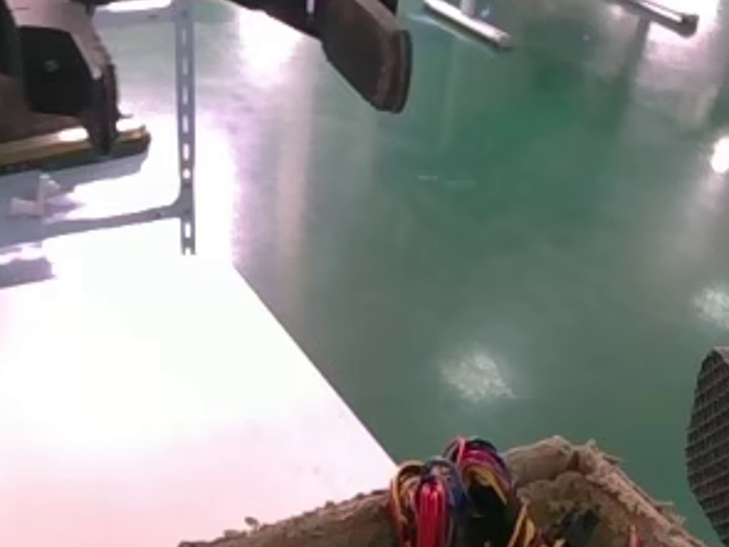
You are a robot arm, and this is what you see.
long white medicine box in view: No
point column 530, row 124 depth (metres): 3.24
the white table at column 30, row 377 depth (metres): 0.93
